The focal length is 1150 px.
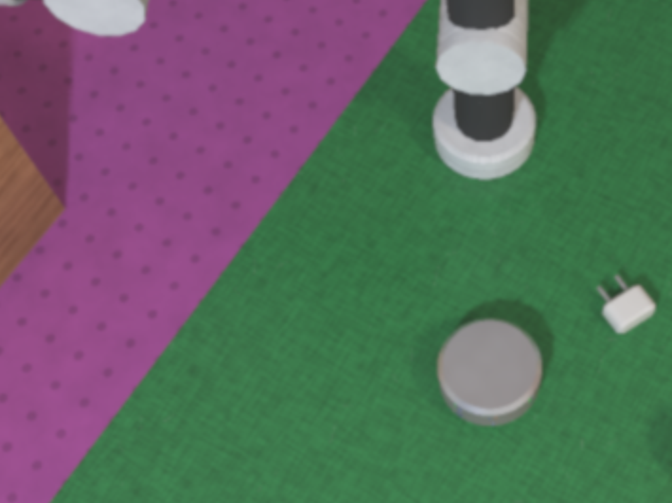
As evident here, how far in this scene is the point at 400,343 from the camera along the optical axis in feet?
3.205

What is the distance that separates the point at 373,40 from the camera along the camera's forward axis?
2.167m

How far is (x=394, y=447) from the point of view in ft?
3.071

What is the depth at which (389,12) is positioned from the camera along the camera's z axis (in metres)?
2.193

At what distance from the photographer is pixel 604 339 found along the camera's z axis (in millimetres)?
954

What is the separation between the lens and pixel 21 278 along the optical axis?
2.027 meters

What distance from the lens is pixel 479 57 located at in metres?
0.887

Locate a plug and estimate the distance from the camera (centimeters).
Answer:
(627,307), 94.2 centimeters

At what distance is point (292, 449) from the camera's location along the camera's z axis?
0.947 m

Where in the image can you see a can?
(489,371)
